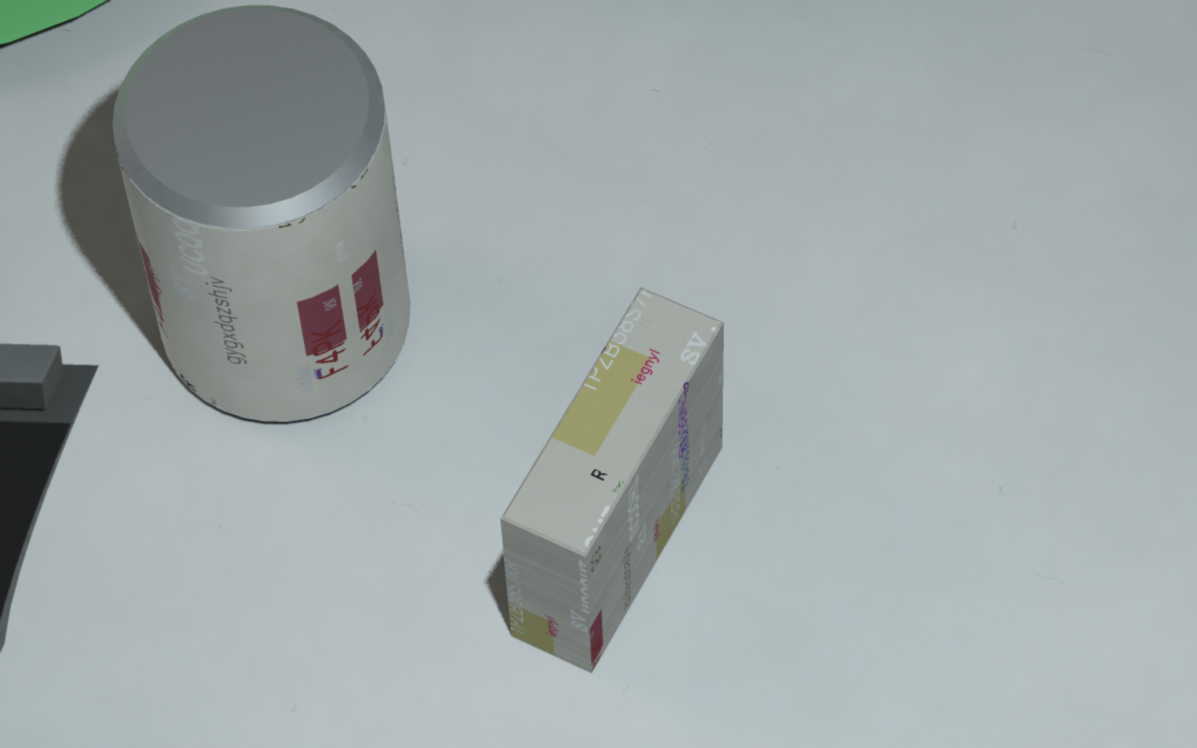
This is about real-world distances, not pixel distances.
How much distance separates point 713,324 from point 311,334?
4.53 inches

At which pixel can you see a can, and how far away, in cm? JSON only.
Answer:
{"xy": [266, 210], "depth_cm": 95.9}

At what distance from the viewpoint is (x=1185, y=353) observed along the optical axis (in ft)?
3.47

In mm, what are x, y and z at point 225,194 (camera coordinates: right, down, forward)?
(-99, -48, 961)

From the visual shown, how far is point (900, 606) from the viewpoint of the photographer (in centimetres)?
101.6

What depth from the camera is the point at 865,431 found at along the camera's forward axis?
1046 mm

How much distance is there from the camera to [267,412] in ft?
3.42

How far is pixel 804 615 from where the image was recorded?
101.5cm

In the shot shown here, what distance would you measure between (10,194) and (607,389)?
0.741ft

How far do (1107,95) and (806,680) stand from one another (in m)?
0.22

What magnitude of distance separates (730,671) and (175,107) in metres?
0.22

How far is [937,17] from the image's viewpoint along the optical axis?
112.2 cm

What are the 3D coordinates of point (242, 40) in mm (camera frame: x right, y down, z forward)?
(-97, -91, 987)

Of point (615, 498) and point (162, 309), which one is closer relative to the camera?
point (615, 498)

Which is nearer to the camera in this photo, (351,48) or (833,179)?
(351,48)

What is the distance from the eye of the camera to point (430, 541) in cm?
103.0

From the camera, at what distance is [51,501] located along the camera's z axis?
40.94 inches
